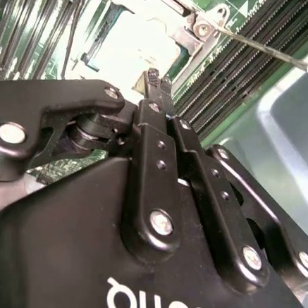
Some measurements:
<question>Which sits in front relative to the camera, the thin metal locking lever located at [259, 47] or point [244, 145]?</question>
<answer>thin metal locking lever located at [259, 47]</answer>
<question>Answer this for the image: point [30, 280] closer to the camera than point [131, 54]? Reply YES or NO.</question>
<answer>YES</answer>
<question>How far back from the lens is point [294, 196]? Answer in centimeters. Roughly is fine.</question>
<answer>15</answer>
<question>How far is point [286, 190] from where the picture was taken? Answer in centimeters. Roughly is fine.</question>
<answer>16</answer>
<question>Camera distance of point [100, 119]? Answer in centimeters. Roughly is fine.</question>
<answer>11</answer>
